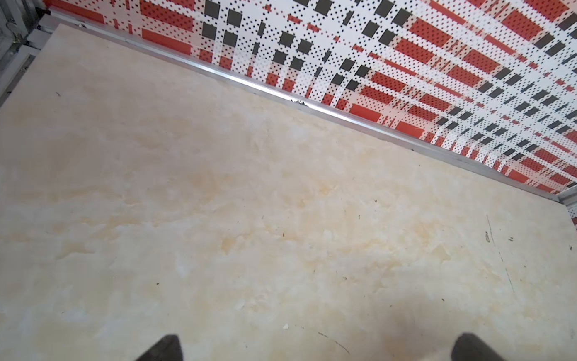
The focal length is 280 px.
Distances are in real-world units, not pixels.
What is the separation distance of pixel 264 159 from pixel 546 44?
47.4 cm

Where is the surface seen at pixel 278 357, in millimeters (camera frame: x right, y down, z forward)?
(-10, 180, 301)

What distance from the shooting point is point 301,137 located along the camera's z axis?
0.456 m

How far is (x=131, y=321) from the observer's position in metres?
0.277

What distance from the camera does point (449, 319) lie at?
395mm

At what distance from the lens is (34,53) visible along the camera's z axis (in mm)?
382

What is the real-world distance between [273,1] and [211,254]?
326 millimetres

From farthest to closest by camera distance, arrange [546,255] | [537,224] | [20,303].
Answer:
[537,224] → [546,255] → [20,303]

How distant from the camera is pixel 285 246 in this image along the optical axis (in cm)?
36.1

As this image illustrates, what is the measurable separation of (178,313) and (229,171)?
168 millimetres

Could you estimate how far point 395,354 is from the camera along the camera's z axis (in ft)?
1.127

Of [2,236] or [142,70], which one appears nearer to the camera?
[2,236]

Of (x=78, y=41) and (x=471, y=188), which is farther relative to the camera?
(x=471, y=188)

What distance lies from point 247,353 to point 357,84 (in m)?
0.434

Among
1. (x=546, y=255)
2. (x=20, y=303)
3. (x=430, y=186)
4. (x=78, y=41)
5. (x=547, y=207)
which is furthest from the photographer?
(x=547, y=207)

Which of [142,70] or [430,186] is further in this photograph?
[430,186]

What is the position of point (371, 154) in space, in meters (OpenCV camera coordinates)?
(0.151, -0.042, 0.495)

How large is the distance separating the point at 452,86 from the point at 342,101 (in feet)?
0.670

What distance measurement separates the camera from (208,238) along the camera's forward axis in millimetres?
335

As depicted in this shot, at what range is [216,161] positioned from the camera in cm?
38.5

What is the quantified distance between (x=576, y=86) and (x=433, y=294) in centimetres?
45.0

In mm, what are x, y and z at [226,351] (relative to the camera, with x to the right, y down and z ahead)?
(-61, 164, 289)

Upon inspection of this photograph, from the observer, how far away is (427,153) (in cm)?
57.7
